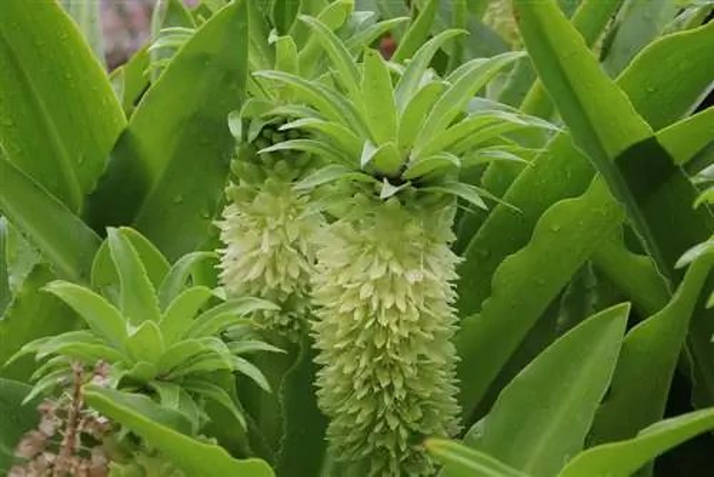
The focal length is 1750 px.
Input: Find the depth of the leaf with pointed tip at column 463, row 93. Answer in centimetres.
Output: Close to 101.9 cm.
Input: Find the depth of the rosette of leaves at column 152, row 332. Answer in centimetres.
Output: Close to 94.2 cm.
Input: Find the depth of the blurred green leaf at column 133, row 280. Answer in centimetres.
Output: Close to 98.9 cm.
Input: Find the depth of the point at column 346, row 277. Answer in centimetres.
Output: Close to 99.9 cm.
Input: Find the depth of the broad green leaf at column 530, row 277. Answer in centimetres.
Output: Close to 111.2 cm.
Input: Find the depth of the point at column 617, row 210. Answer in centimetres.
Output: Close to 111.0 cm.
